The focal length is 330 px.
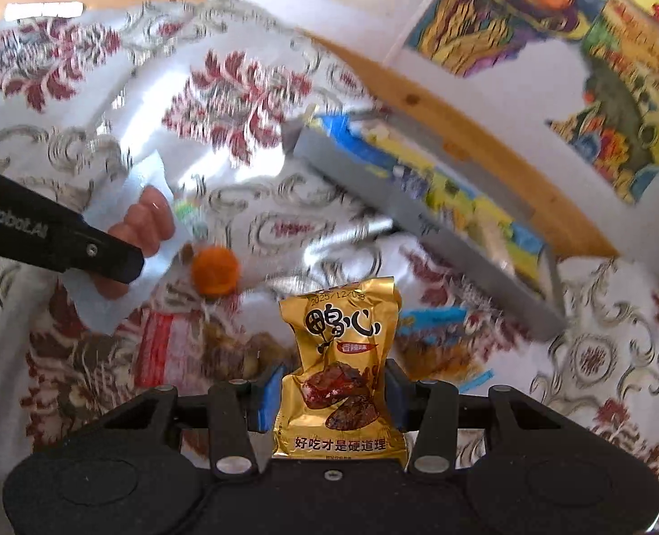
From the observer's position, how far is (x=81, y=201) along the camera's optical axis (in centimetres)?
18.8

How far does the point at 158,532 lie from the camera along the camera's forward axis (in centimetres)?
3.3

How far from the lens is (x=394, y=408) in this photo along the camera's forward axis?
0.108 meters

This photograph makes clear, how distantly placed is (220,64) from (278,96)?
8.6 cm

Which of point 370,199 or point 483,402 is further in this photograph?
point 370,199

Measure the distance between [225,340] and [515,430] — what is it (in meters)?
0.182

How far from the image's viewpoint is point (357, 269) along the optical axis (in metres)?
0.284

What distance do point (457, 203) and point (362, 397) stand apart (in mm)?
407

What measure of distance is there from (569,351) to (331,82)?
0.450 meters

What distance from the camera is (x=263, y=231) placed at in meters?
0.284

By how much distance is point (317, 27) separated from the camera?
1.869ft

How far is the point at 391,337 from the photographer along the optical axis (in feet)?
0.479

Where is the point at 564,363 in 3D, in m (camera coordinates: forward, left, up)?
(0.270, -0.237, -0.093)

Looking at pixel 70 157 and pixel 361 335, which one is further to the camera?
pixel 70 157

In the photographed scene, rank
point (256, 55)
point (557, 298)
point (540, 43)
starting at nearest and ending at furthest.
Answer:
point (557, 298) < point (256, 55) < point (540, 43)

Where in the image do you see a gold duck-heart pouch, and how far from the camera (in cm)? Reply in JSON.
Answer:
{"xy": [340, 359], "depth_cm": 14.0}

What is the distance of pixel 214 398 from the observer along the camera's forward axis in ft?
0.267

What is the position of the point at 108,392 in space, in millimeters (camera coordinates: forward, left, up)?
(149, 124, -68)
